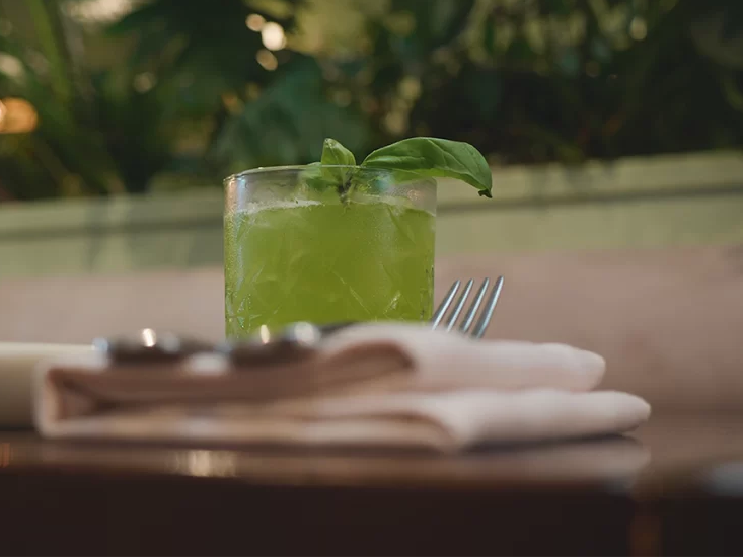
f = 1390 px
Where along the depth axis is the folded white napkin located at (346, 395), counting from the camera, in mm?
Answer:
418mm
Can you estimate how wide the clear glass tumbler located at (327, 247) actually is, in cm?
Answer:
8.7cm
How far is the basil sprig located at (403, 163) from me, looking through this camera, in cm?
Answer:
54.6cm
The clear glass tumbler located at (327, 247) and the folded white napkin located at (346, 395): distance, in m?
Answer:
0.166m
